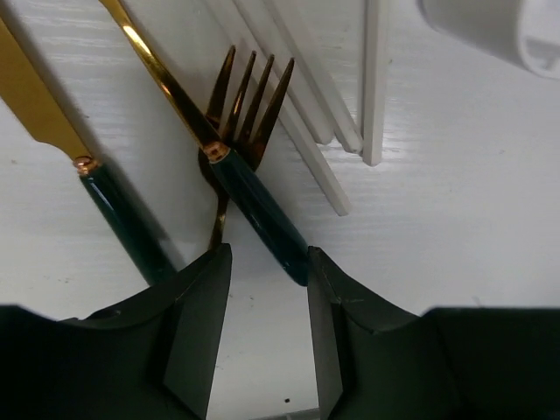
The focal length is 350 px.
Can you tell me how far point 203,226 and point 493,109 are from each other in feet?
0.430

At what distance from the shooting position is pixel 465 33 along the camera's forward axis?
0.098 meters

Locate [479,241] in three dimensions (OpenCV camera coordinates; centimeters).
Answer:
(11.6, 1.7, 19.9)

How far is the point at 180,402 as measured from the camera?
83mm

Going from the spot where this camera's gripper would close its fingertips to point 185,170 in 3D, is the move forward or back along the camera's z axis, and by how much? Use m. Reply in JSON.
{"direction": "back", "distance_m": 0.022}

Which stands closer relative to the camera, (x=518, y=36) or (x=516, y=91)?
(x=518, y=36)

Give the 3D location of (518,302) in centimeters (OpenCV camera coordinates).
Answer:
(18.5, 6.9, 26.3)

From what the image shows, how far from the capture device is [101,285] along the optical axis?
15.6 cm

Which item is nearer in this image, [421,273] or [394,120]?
[394,120]

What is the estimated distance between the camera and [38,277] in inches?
5.70

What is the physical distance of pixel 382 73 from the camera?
0.120 m

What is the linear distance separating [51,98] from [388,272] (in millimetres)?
177

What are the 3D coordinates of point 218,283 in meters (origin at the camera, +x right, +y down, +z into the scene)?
(-0.023, 0.026, 0.126)

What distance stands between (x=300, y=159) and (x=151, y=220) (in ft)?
0.213

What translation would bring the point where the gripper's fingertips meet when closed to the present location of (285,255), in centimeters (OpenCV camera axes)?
(0.9, 0.2, 0.3)

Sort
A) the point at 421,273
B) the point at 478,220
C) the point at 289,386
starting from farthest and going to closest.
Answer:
the point at 289,386
the point at 421,273
the point at 478,220

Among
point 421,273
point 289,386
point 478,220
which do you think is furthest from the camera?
point 289,386

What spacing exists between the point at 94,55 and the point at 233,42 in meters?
0.040

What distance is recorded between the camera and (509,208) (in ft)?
0.610

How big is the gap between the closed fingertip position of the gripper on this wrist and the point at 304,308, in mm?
70

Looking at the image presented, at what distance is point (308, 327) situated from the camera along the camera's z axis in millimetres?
219

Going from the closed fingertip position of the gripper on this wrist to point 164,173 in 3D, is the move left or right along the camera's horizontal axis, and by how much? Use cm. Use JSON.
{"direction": "left", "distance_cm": 3.6}

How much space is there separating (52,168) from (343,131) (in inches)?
4.09

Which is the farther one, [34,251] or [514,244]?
[514,244]

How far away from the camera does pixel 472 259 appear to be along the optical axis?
0.210 metres

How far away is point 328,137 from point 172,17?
0.066m

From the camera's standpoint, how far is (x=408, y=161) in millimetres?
149
